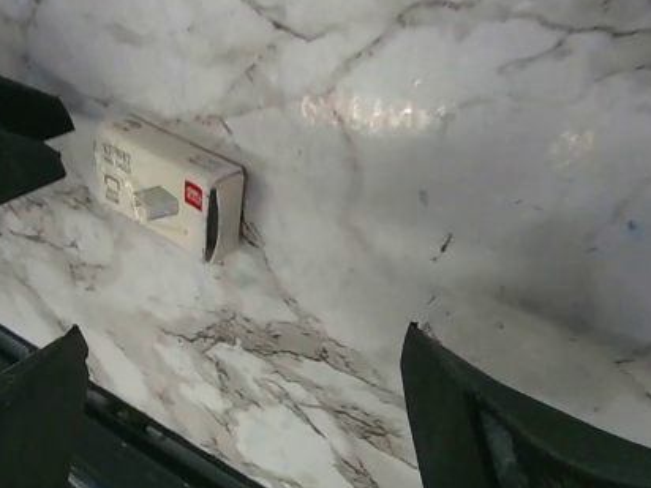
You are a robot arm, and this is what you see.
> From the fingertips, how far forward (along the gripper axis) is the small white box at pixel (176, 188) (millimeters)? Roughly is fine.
Roughly 67 mm
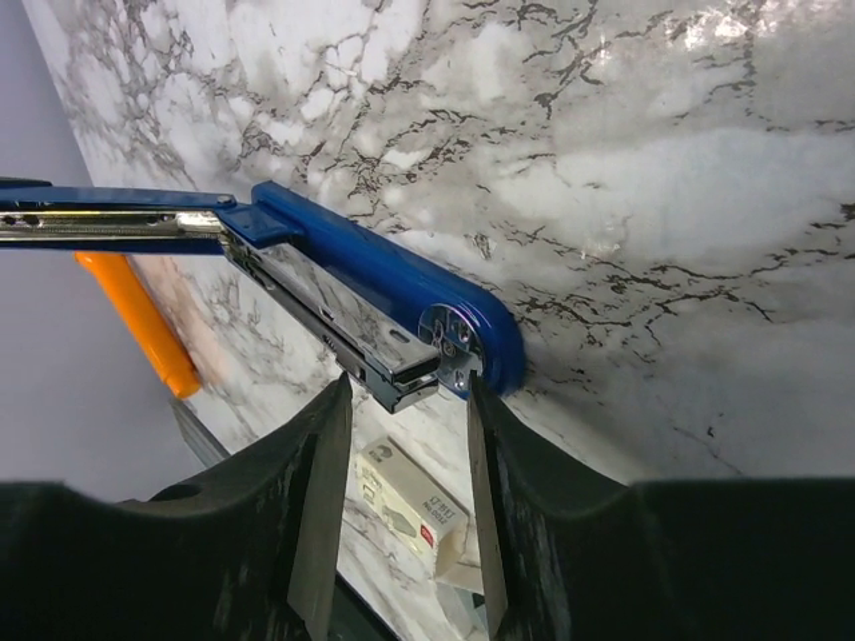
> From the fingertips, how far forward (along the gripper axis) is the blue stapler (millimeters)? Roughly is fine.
Roughly 30 mm
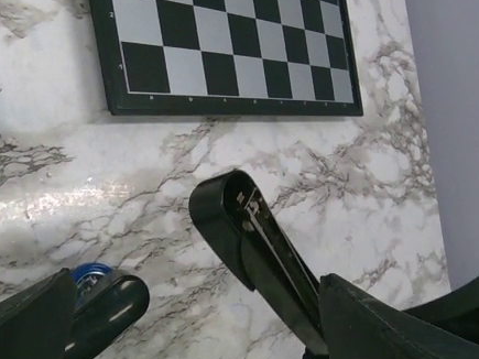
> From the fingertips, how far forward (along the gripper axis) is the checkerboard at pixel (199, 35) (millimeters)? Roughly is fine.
Roughly 252 mm
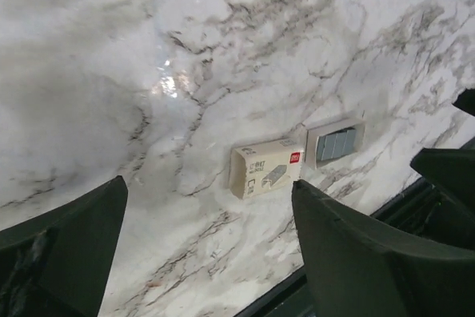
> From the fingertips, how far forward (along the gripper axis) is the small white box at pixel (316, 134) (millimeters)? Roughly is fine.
Roughly 82 mm
